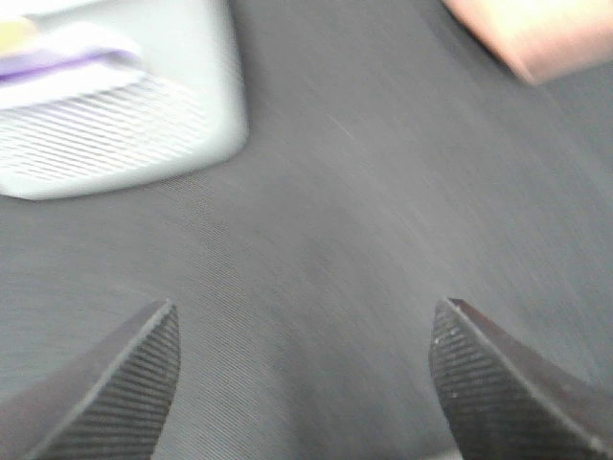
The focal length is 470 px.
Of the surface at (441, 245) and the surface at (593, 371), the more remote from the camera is the surface at (441, 245).
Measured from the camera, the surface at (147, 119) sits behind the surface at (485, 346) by 0.274 m.
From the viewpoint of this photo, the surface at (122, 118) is 0.360 m away.
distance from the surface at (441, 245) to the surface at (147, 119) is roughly 0.258 m
